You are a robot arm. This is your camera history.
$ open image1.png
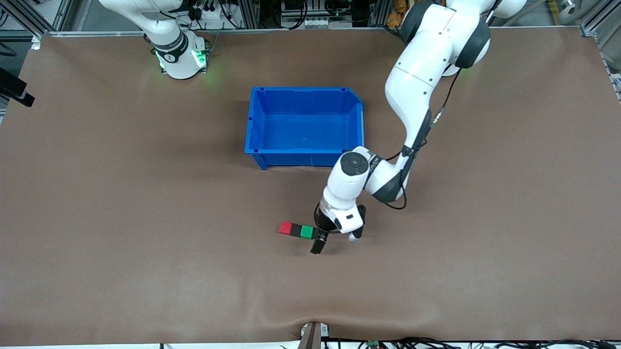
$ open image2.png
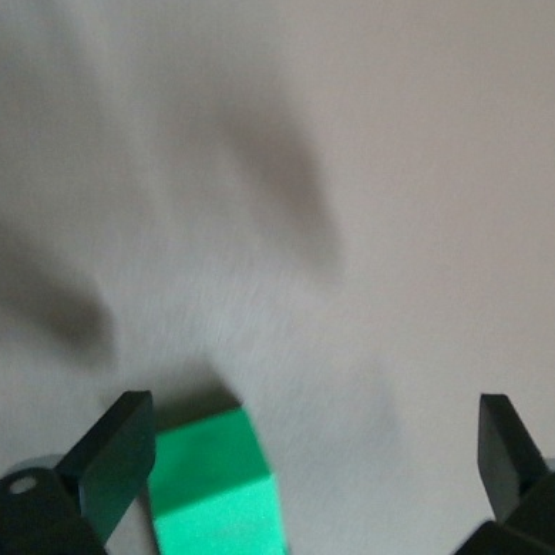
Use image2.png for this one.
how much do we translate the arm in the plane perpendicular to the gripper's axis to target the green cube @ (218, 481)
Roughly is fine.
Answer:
Left by 0.03 m / down by 0.02 m
